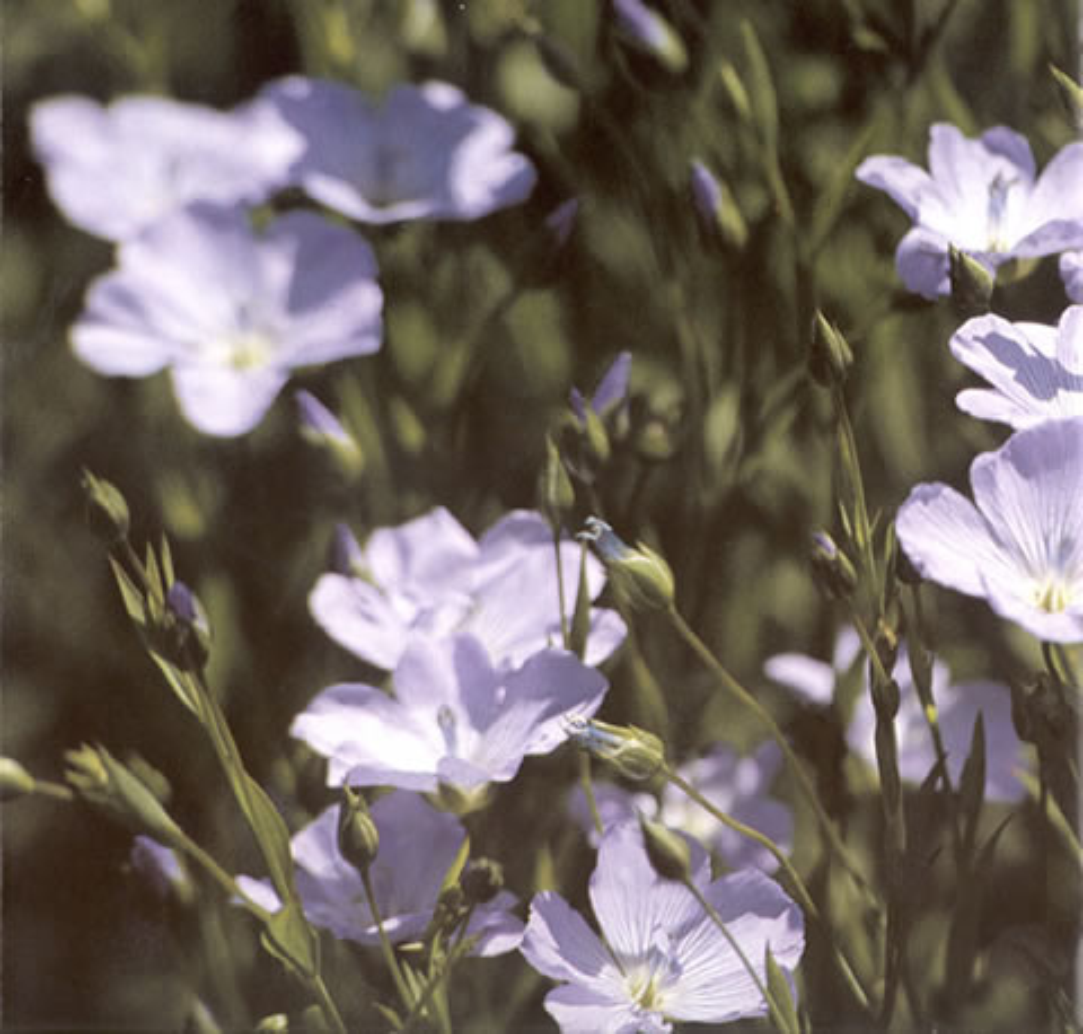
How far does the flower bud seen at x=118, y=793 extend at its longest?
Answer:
1.1 centimetres
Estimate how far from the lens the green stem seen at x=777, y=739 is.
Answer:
19.4 centimetres
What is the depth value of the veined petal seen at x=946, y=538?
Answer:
18.2 centimetres
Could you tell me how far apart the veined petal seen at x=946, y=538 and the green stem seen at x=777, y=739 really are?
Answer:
2.3 centimetres
